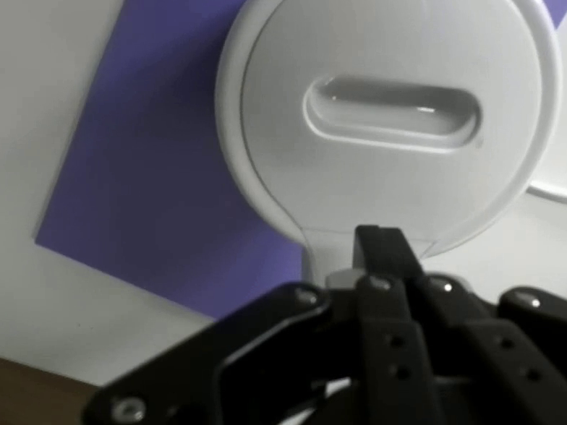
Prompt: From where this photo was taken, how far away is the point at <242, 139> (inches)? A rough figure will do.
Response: ~7 inches.

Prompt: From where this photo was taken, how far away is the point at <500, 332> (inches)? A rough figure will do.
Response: ~4 inches.

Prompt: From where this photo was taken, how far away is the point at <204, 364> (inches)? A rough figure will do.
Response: ~4 inches.

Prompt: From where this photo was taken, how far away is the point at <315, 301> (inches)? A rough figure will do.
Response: ~5 inches.

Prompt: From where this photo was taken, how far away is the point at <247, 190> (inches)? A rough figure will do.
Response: ~8 inches.

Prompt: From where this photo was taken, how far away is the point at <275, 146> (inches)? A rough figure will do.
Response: ~7 inches.

